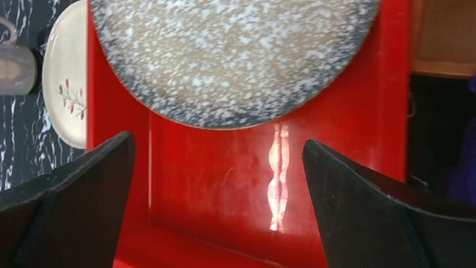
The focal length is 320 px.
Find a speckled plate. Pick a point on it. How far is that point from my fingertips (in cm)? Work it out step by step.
Where the fingertips would meet: pixel (215, 146), depth ≈ 14.9 cm
Speckled plate: pixel (233, 8), depth ≈ 28.7 cm
Ahead = object depth - fingertip depth = 28.7 - 14.9 = 13.8 cm
Right of the fingertips ≈ 1.5 cm
Down from the fingertips ≈ -10.5 cm
Straight-line distance = sqrt(ahead^2 + right^2 + down^2) = sqrt(13.8^2 + 1.5^2 + (-10.5)^2) = 17.4 cm
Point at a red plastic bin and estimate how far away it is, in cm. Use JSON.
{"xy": [220, 223], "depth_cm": 33.1}
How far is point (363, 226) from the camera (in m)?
0.09
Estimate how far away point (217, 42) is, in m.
0.29
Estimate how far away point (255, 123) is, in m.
0.27
